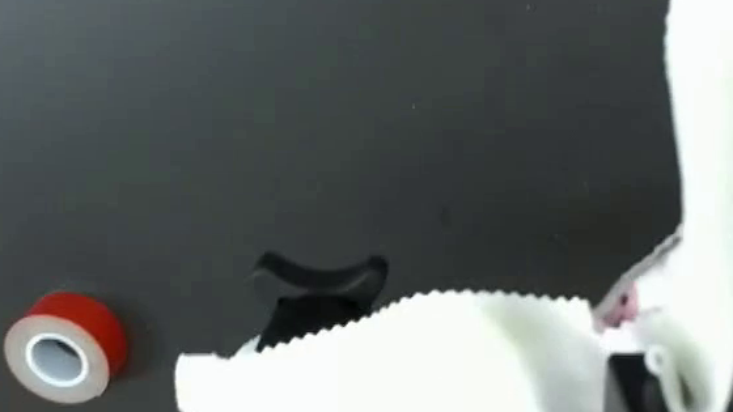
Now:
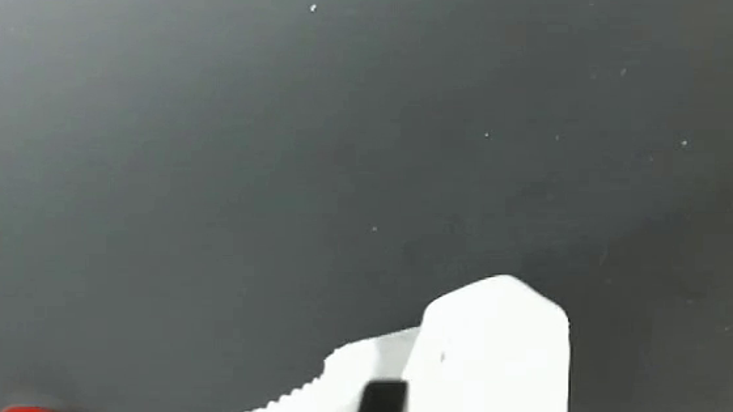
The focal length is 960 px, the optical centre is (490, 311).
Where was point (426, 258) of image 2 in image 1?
[463, 139]
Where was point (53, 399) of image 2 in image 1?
[93, 284]
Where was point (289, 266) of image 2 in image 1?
[327, 147]
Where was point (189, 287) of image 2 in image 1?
[227, 169]
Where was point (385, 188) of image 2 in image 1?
[423, 67]
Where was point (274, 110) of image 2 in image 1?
out of view
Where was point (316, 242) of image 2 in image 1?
[353, 123]
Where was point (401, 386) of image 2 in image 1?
moved
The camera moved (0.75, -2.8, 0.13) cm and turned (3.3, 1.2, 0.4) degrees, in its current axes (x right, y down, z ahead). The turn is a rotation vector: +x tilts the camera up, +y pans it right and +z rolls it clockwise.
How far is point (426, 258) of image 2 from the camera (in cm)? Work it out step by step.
In image 1: (463, 139)
Lens distortion: small
Corrected for the turn = (463, 139) rotated by (-3.3, -1.2, -0.4) degrees = (442, 196)
Parallax in y = 196 - 258 = -62 px
Pixels from centre = 196 - 311 = -115 px
Depth = (focal length * move down - pixels from centre * move ahead) / parallax = (960 * (-2.8) - (-115) * 0.13) / (-62) = (-2688 - (-14.95)) / (-62) = -2673.05 / (-62) = 43.1 cm
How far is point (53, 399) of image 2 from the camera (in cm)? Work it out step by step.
In image 1: (93, 284)
Lens distortion: small
Corrected for the turn = (93, 284) rotated by (-3.3, -1.2, -0.4) degrees = (69, 342)
Parallax in y = 342 - 399 = -57 px
Pixels from centre = 342 - 311 = 31 px
Depth = (focal length * move down - pixels from centre * move ahead) / parallax = (960 * (-2.8) - 31 * 0.13) / (-57) = (-2688 - 4.03) / (-57) = -2692.03 / (-57) = 47.2 cm
